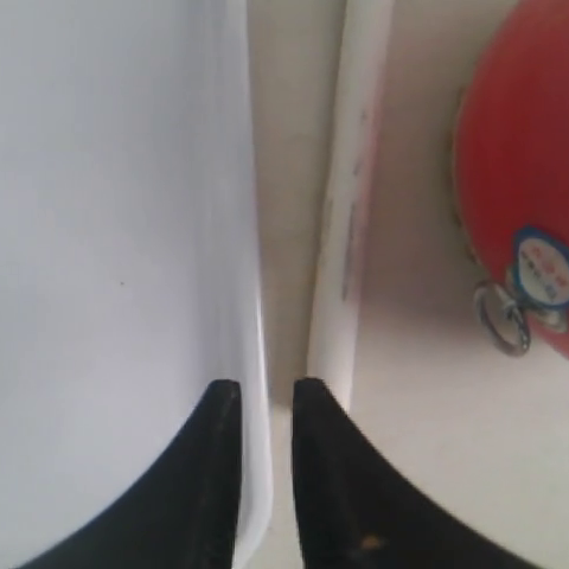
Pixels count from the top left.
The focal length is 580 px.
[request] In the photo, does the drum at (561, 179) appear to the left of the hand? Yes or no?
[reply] No
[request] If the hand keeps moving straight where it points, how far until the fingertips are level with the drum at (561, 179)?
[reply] 14mm
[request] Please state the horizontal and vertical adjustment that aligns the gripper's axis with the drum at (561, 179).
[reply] 58mm right; 48mm up
